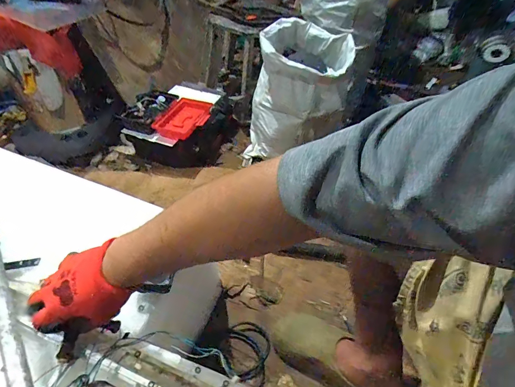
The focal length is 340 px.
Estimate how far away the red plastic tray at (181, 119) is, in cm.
115.2
